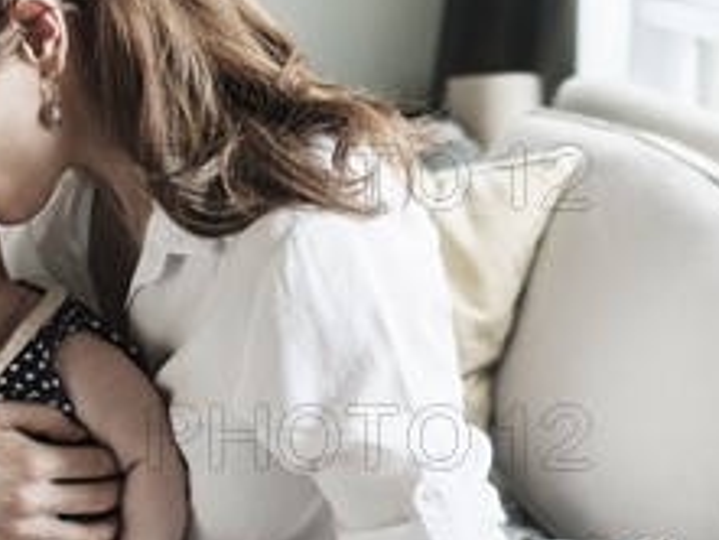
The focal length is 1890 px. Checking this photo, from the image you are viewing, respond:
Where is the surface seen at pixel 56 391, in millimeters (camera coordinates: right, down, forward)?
(-229, 92, 1444)

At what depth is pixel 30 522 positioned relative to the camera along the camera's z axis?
1.38m

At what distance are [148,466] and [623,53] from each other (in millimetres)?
1642

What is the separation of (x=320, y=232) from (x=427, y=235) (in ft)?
0.35

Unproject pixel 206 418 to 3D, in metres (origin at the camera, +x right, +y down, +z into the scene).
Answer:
(-0.11, 0.11, 1.38)

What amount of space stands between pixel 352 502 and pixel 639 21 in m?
1.71

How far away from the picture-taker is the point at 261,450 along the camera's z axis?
4.48 ft

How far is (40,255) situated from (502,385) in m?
0.56

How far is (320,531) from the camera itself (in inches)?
55.4

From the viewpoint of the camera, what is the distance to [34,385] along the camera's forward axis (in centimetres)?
144

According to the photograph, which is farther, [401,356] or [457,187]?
[457,187]

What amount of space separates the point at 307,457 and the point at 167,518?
0.51 ft

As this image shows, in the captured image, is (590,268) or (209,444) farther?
(590,268)

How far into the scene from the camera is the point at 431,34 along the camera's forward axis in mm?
3103

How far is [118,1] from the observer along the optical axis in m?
1.38

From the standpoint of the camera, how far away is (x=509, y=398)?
6.36 ft

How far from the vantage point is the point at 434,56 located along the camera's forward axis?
3.07 m

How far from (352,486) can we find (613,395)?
51 centimetres

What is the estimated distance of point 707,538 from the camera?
1.55m

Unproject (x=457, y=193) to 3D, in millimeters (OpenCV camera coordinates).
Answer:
(105, -82, 2015)

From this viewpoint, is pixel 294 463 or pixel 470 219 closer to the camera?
pixel 294 463
